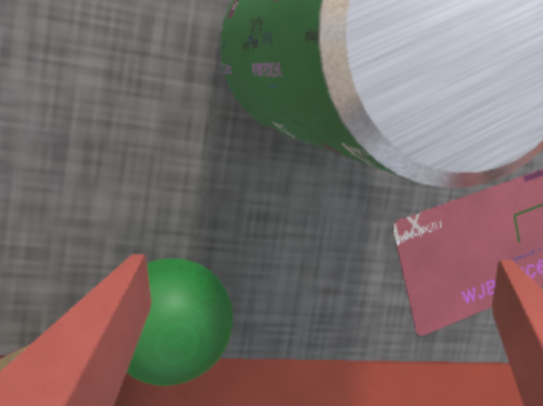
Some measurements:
(1) When you look at this picture and think about how far things are from the camera, which would you say is nearer, the spot at pixel column 20, row 123 or the card at column 474, row 242?
Solution: The spot at pixel column 20, row 123, I think.
(2) Camera-to-spot at pixel column 291, row 212 range?
Solution: I'd estimate 26 centimeters.
(3) Determine whether the ball at column 182, row 323 is positioned farther from the camera than the can at column 419, row 34. Yes or no?
Solution: yes
(4) What is the range offset of the spot at pixel column 13, row 53 behind the spot at pixel column 282, row 66?
Solution: 7 centimeters.
(5) please estimate depth for the spot at pixel column 388, row 205
Solution: Around 27 centimeters.
(6) What distance is the spot at pixel column 45, row 285 from the camera at?
Solution: Looks like 24 centimeters.
